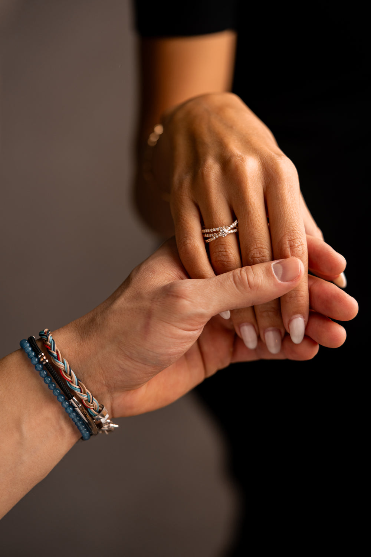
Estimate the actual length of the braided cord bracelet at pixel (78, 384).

~64 mm

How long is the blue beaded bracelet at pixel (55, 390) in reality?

~62 mm

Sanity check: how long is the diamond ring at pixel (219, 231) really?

~19 mm

